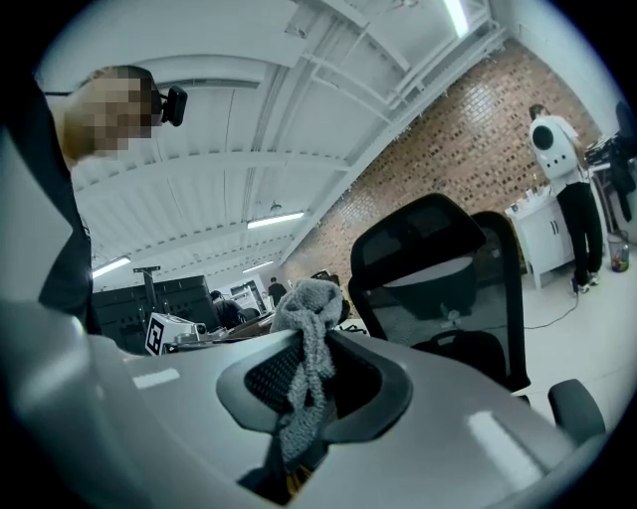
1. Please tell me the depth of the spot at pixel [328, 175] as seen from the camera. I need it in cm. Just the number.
283.4
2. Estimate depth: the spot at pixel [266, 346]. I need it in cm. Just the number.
7.2
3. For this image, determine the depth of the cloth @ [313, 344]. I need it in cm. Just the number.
9.2
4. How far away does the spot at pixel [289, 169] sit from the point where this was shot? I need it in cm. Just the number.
223.6
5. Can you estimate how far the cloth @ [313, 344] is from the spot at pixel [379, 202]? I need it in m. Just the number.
2.673
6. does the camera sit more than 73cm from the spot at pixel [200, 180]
yes
